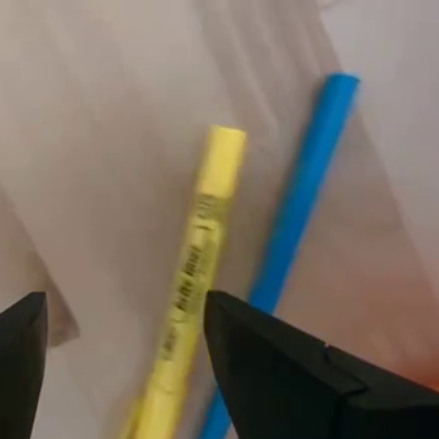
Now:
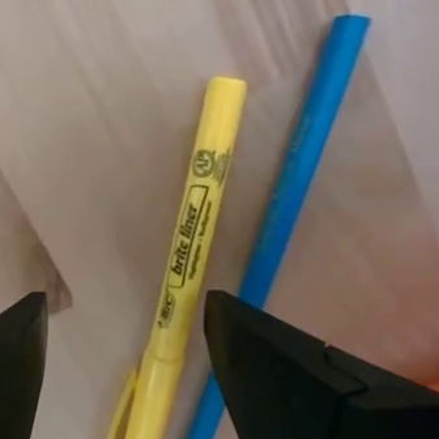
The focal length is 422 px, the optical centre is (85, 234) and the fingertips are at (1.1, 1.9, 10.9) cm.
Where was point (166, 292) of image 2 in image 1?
[170, 326]
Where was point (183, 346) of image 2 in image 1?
[185, 378]
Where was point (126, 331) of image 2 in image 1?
[129, 364]
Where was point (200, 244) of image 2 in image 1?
[203, 282]
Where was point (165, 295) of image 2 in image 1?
[168, 329]
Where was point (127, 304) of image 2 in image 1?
[132, 339]
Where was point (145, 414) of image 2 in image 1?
out of view
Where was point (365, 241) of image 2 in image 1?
[358, 277]
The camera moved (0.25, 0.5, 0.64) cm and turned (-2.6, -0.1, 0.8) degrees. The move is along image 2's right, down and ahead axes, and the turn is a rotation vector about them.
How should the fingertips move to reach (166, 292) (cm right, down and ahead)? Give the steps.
In image 1: (170, 326)
Lens distortion: small, but there's too little parallax to triangulate reliably
Depth by eye ~ 11.4 cm
Right of the camera = (x - centre x) * depth / focal length = (166 - 85) * 11.4 / 422 = 2.2 cm
Down from the camera = (y - centre y) * depth / focal length = (292 - 234) * 11.4 / 422 = 1.6 cm
Offset = (right, down, depth) - fingertips = (2.2, 1.6, 11.4) - (1.1, 1.9, 10.9) = (1.1, -0.3, 0.5) cm
Between the fingers? maybe
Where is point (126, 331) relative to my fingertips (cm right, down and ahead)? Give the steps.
In image 1: (129, 364)
Lens distortion: small, but there's too little parallax to triangulate reliably
Depth by eye ~ 12.7 cm
Right of the camera = (x - centre x) * depth / focal length = (126 - 85) * 12.7 / 422 = 1.2 cm
Down from the camera = (y - centre y) * depth / focal length = (331 - 234) * 12.7 / 422 = 2.9 cm
Offset = (right, down, depth) - fingertips = (1.2, 2.9, 12.7) - (1.1, 1.9, 10.9) = (0.1, 1.0, 1.8) cm
Between the fingers? maybe
